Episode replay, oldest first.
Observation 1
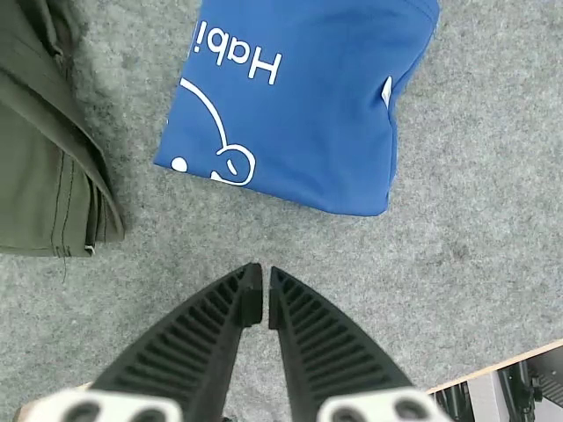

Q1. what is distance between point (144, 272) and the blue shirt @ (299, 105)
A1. Approximately 15.0 centimetres.

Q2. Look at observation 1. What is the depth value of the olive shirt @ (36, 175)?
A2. Approximately 24.7 centimetres.

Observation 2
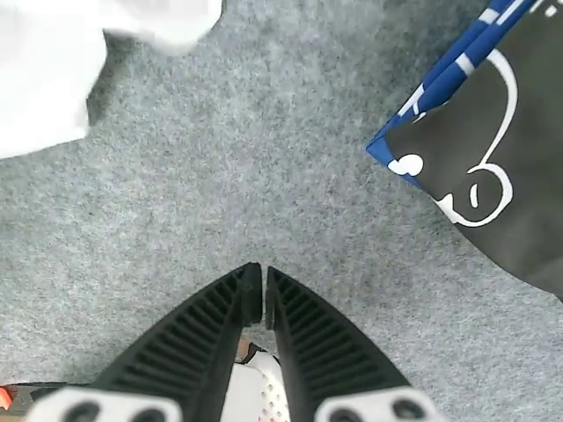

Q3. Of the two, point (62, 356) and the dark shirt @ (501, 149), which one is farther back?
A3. Point (62, 356).

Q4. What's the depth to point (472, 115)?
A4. Approximately 15.4 centimetres.

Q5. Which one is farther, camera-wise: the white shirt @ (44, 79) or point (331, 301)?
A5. Point (331, 301).

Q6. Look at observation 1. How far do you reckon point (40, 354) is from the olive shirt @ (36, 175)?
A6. Approximately 11.5 centimetres.

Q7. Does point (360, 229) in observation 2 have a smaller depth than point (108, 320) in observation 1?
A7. Yes.

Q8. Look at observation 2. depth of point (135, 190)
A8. Approximately 21.1 centimetres.

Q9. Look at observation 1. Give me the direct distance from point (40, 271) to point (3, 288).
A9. Approximately 2.5 centimetres.

